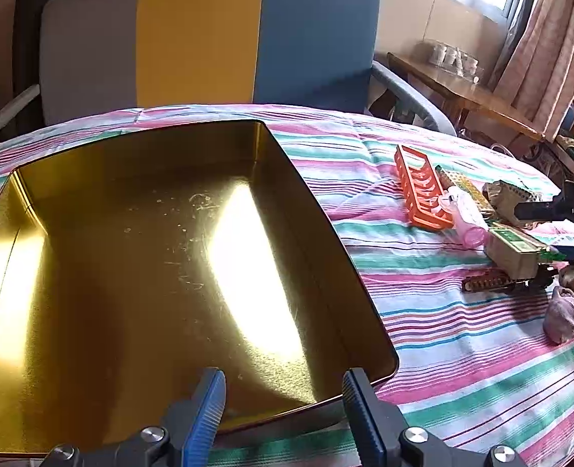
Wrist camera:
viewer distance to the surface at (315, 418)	0.128 metres
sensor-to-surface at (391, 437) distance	0.067 metres
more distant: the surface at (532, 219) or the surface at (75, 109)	the surface at (75, 109)
